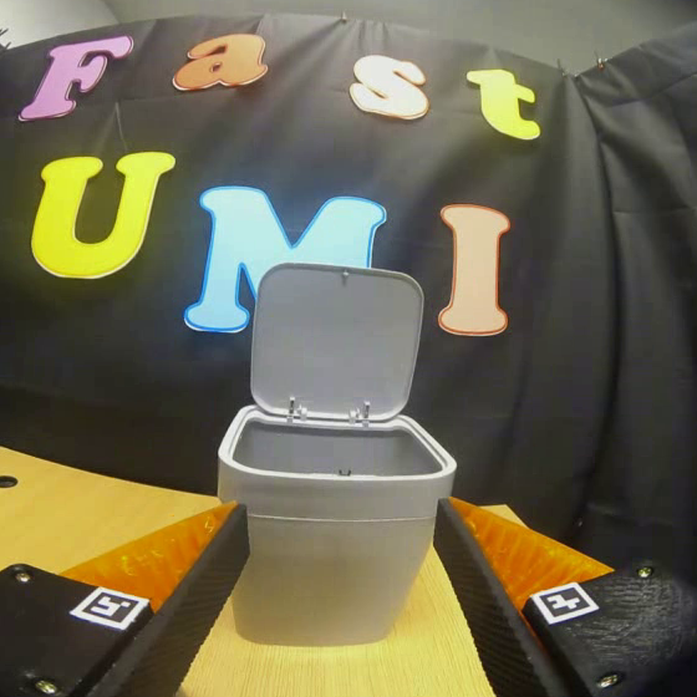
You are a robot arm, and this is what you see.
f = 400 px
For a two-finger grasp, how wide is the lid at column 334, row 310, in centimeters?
Approximately 19 cm.
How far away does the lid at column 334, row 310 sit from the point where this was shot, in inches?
Approximately 17 in.
